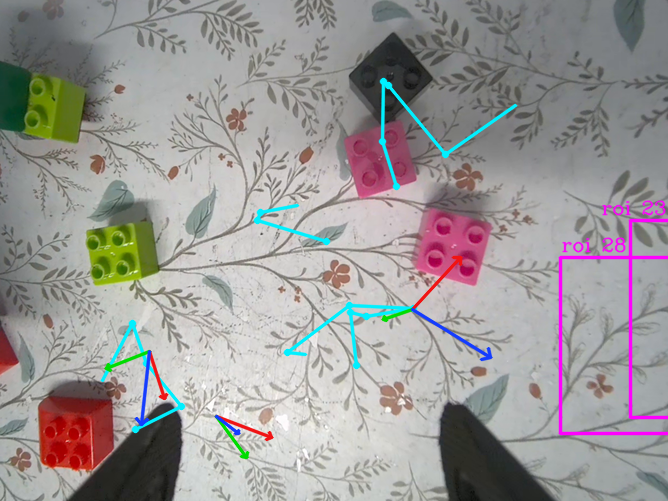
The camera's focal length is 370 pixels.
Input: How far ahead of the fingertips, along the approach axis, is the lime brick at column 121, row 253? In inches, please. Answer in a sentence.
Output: Looking down the gripper's axis, the fingertips are behind the lime brick at column 121, row 253 by 4.8 inches.
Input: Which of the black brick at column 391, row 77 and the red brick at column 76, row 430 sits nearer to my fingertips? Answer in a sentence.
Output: Considering the black brick at column 391, row 77 and the red brick at column 76, row 430, the one nearest the gripper tips turns out to be the black brick.
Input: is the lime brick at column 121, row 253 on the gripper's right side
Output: No.
